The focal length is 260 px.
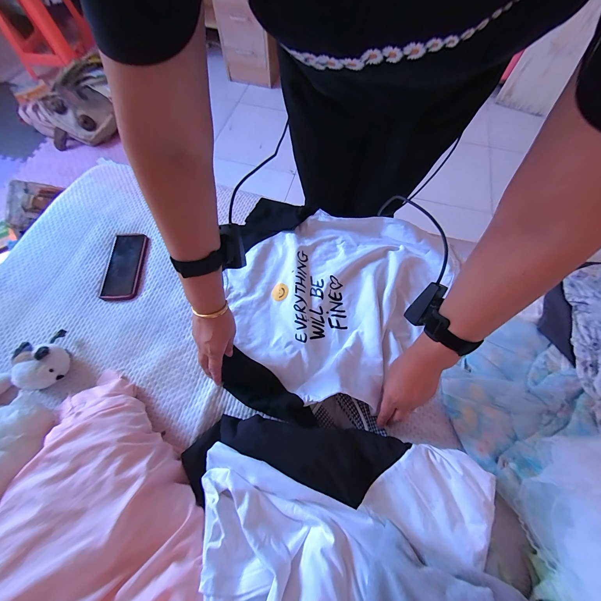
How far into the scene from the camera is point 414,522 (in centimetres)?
38.5

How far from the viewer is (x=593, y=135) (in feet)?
0.604

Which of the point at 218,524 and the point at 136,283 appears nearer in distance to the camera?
the point at 218,524

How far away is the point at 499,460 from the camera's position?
0.463 metres

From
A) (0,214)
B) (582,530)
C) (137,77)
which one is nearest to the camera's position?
(137,77)

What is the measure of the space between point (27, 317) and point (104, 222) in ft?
0.890

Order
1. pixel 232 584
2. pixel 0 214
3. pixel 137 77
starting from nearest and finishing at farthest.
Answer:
1. pixel 137 77
2. pixel 232 584
3. pixel 0 214

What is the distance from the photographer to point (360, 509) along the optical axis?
377 mm

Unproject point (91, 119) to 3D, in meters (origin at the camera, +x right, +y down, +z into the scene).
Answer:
(-1.179, -1.022, 1.495)

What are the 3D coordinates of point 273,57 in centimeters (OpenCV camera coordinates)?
(-17.4, -157.9, 172.2)

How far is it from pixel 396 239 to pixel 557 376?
16.51 inches

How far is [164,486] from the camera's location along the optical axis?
391 millimetres

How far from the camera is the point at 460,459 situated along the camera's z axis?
1.321 ft

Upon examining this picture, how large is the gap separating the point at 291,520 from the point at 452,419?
332 mm

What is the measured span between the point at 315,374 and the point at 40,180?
74.12 inches

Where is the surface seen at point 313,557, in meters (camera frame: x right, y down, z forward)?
(0.017, 0.323, 0.332)

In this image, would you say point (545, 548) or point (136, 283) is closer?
point (545, 548)

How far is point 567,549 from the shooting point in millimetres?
383

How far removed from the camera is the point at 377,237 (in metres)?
0.662

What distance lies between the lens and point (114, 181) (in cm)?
73.5

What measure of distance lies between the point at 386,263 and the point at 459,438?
1.216 ft

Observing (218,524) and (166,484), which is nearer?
(218,524)

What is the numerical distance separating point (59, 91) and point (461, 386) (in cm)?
245.4
